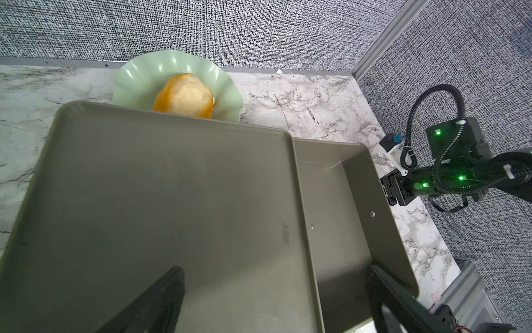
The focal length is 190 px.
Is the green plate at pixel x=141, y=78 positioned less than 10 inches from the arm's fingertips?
Nope.

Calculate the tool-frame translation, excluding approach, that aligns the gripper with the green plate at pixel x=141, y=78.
Left: 9.6 inches / up: 2.9 inches.

